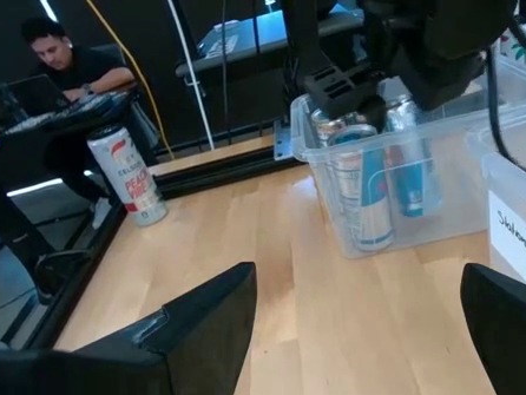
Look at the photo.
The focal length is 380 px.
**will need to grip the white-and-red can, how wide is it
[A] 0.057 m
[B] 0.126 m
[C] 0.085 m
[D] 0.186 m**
A

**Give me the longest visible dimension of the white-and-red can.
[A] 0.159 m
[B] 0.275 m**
A

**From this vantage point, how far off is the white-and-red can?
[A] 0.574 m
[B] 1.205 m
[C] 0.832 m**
A

